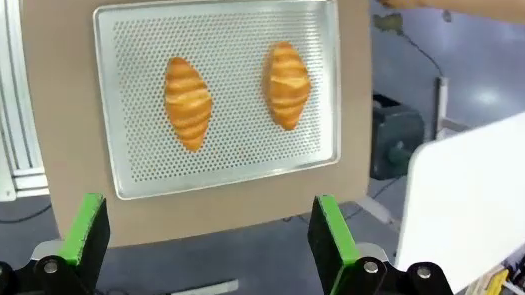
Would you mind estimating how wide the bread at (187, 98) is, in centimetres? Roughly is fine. 7 cm
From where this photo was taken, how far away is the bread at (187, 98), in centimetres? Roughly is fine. 52 cm
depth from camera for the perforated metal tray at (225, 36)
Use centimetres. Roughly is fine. 57 cm
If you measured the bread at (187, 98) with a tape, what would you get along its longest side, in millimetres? 132 mm
